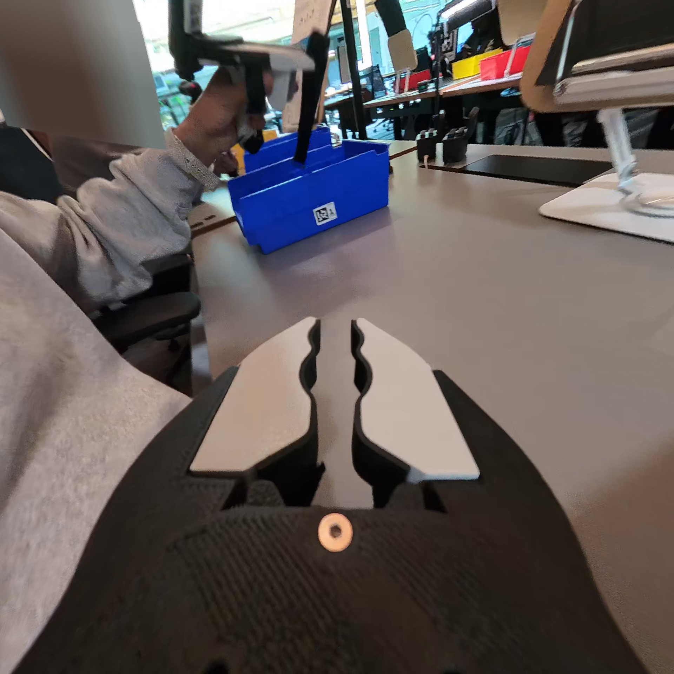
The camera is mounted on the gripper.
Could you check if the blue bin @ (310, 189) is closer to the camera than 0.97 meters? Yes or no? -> yes
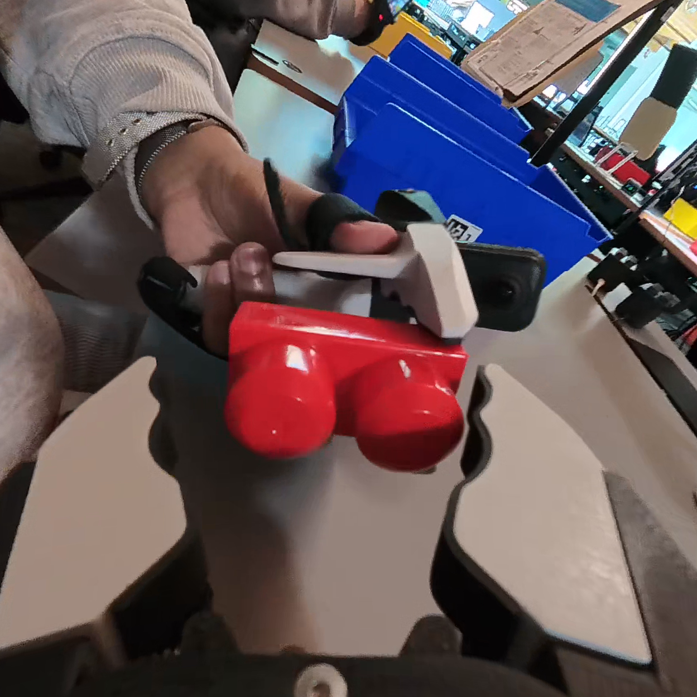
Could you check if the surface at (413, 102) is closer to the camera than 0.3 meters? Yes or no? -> no
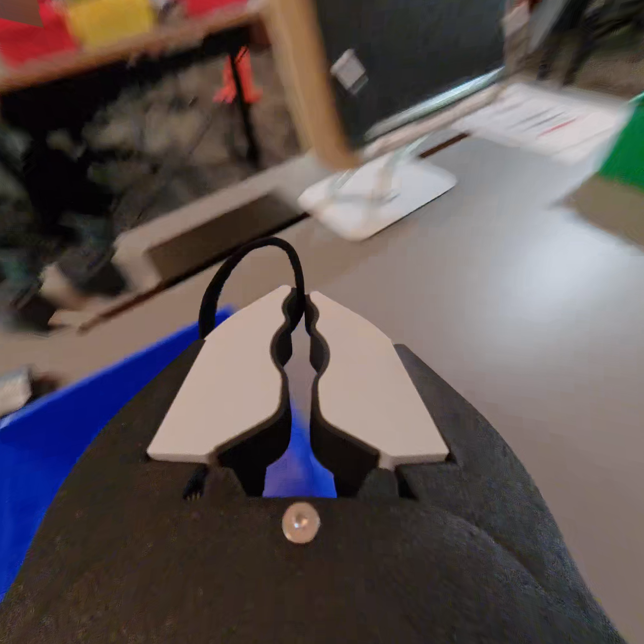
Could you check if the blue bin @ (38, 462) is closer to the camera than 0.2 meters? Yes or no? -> no
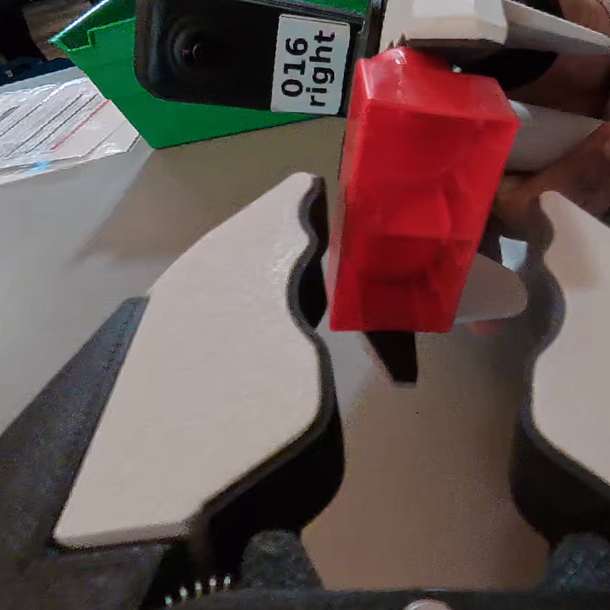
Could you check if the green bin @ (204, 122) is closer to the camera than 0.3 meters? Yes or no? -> no
